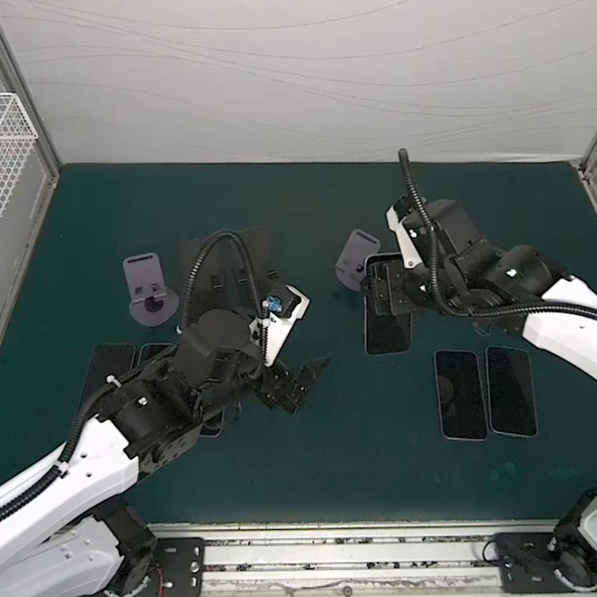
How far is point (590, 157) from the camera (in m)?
1.26
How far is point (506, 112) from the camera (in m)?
1.19
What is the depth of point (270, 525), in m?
0.80
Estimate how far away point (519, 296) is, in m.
0.54
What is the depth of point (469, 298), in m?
0.57
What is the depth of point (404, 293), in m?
0.70
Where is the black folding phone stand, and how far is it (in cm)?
(198, 259), 96.0 cm
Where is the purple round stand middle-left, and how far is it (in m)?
(150, 299), 0.975 m
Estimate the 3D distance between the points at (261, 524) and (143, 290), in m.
0.41
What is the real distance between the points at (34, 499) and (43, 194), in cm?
89.0
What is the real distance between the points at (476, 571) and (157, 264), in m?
0.66
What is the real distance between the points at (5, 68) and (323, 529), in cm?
95.2
